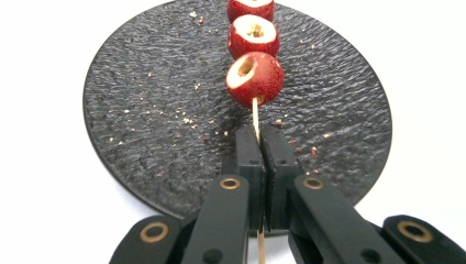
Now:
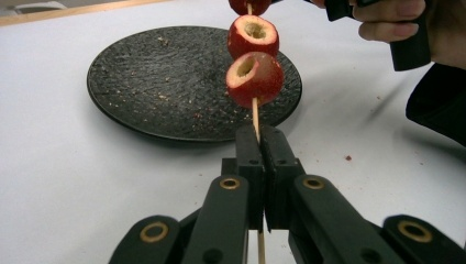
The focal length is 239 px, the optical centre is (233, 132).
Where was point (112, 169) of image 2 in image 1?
[109, 243]
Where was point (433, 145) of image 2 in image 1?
out of view
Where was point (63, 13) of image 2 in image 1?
out of view
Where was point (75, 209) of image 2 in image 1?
out of view
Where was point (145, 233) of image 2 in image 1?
on the gripper
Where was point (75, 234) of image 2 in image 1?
out of view
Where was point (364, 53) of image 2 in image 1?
out of view
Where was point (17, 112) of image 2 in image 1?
out of view
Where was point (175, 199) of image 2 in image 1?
out of view
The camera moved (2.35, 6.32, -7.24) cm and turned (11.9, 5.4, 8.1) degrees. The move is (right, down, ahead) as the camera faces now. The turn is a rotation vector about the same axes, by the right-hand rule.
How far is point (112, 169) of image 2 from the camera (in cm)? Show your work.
Match in image 1: (109, 243)
Lens distortion: small
Corrected for the turn = (109, 243) rotated by (-11.9, -5.4, -8.1) degrees = (82, 343)
Disparity in y = 343 − 169 = 174 px
Pixels from centre = 343 − 132 = 211 px
Depth = (focal length × move down − pixels from centre × move ahead) ÷ disparity = (239 × 6.32 − 211 × (-7.24)) ÷ 174 = (1510.48 − (-1527.64)) ÷ 174 = 3038.12 ÷ 174 = 17.5 cm
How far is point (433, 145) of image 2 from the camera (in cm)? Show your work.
Match in image 1: out of view, so can't triangulate
Depth by eye ≈ 23.1 cm
